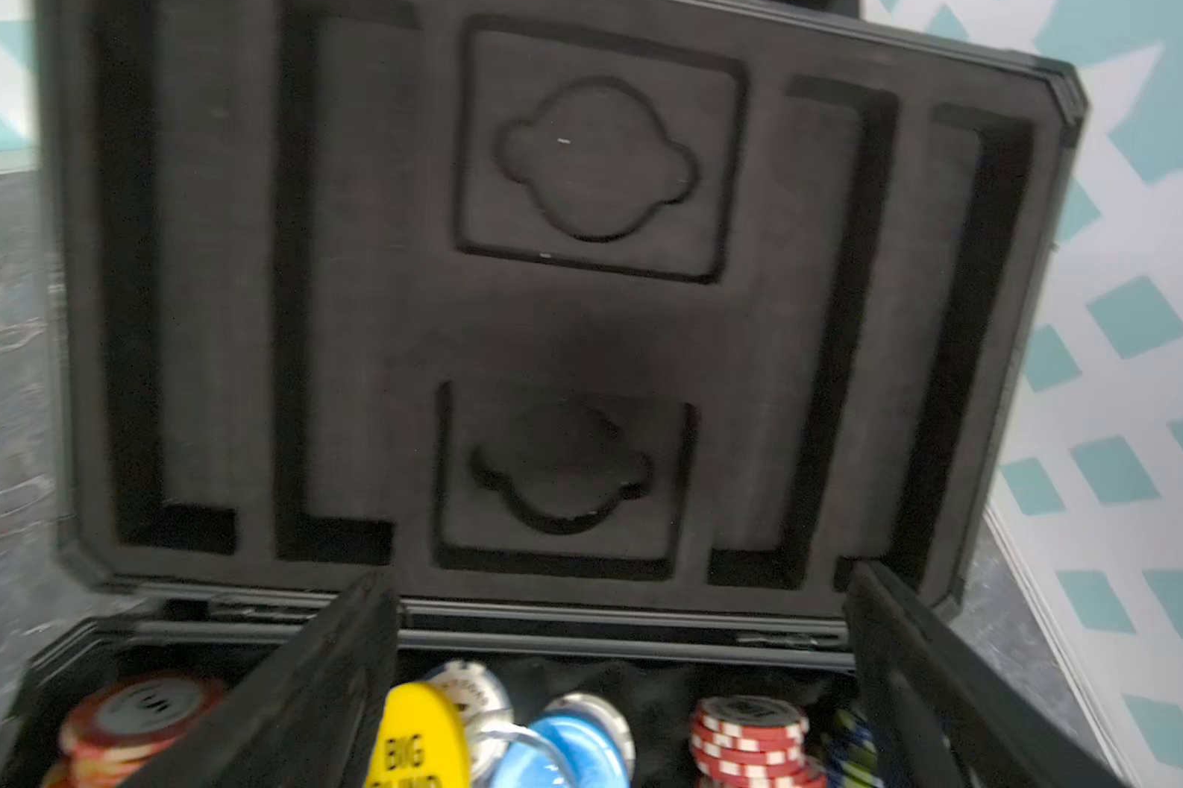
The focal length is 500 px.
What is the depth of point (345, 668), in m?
0.08
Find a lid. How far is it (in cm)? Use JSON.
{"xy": [547, 270], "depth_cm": 16.9}
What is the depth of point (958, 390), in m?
0.20
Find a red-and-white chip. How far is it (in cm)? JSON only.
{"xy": [124, 724], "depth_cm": 15.8}
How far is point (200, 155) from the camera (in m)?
0.17
